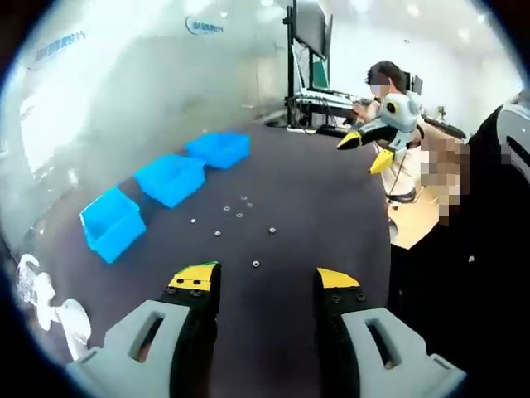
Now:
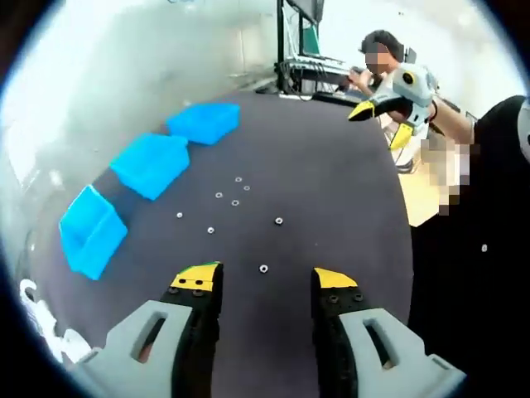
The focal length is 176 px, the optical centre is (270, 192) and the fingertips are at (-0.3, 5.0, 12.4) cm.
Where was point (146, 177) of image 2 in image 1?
[166, 188]
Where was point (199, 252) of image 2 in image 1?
[205, 250]
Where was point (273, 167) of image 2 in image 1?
[274, 189]
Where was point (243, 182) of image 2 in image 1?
[248, 199]
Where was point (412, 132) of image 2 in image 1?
[393, 156]
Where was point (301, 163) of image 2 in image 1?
[298, 188]
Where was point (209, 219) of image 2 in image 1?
[217, 225]
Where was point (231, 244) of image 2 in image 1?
[232, 246]
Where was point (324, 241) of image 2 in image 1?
[310, 249]
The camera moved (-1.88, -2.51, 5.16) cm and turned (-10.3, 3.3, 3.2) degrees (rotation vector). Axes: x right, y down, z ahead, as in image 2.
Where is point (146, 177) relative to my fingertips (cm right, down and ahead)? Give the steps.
Match in image 1: (166, 188)
Lens distortion: too large to triangulate
Estimated depth ≈ 21.6 cm
Right of the camera ≈ -18.4 cm
Down from the camera ≈ -2.3 cm
Offset = (right, down, depth) - fingertips = (-18.4, -2.3, 21.6) - (-0.3, 5.0, 12.4) = (-18.1, -7.3, 9.2) cm
Would closing now pinch that exact spot? no
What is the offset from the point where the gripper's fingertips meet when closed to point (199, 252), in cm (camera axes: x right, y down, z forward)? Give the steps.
Match in image 1: (205, 250)
Lens distortion: small
With the camera's turn undone = (205, 250) rotated by (10.3, -3.3, -3.2) degrees = (199, 221)
Parallax in y = 221 - 252 = -31 px
Pixels from centre = 221 - 192 = 29 px
Depth = (focal length * move down - pixels from centre * move ahead) / parallax = (176 * (-2.51) - 29 * 5.16) / (-31) = (-441.76 - 149.64) / (-31) = -591.4 / (-31) = 19.1 cm
Right of the camera ≈ -8.5 cm
Down from the camera ≈ 7.2 cm
Offset = (right, down, depth) - fingertips = (-8.5, 7.2, 19.1) - (-0.3, 5.0, 12.4) = (-8.2, 2.2, 6.7) cm
Would closing now pinch that exact spot? no
